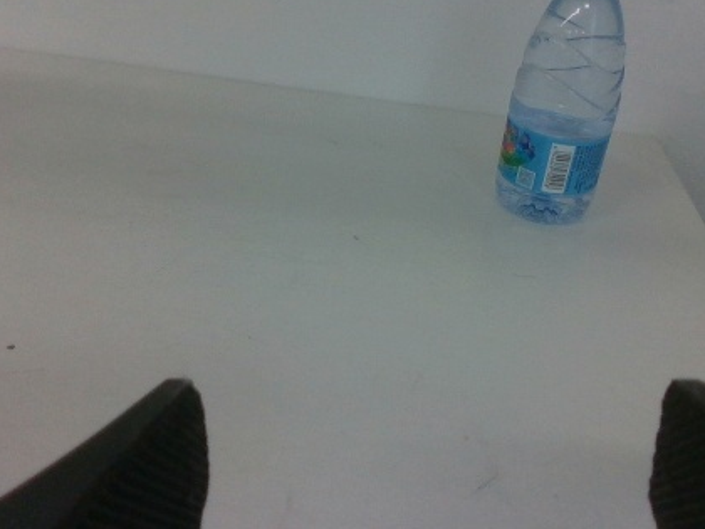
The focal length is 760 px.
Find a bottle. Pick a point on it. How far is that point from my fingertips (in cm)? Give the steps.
Where the fingertips would meet: at (438, 427), depth ≈ 11.9 cm
Bottle: at (569, 78), depth ≈ 44.4 cm
Ahead = object depth − fingertip depth = 44.4 − 11.9 = 32.5 cm
Right of the fingertips ≈ 9.5 cm
Down from the fingertips ≈ -11.7 cm
Straight-line distance = √(ahead² + right² + down²) = √(32.5² + 9.5² + (-11.7)²) = 35.8 cm
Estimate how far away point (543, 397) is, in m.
0.35
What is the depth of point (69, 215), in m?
0.43
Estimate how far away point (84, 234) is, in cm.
41.7
